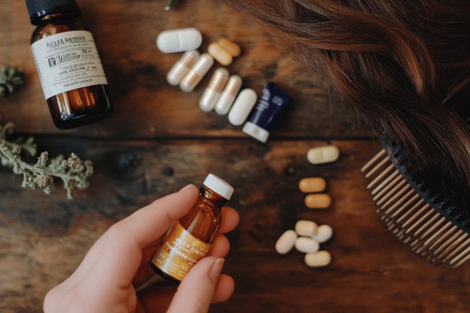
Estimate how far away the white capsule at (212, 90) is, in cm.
33.8
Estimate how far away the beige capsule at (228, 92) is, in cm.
33.8
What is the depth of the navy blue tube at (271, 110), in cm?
33.5
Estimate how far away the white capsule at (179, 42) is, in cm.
33.6
